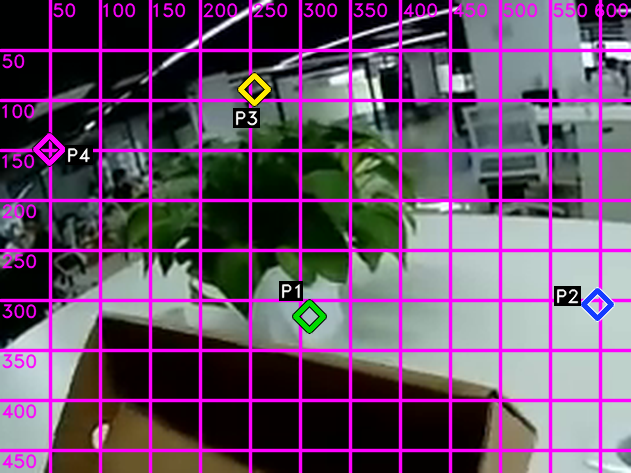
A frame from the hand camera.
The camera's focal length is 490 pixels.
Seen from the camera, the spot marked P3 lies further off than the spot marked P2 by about 5.87m.
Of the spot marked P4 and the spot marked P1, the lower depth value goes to the spot marked P1.
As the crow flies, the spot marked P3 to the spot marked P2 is 6.35m.
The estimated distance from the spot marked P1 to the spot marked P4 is 6.58m.
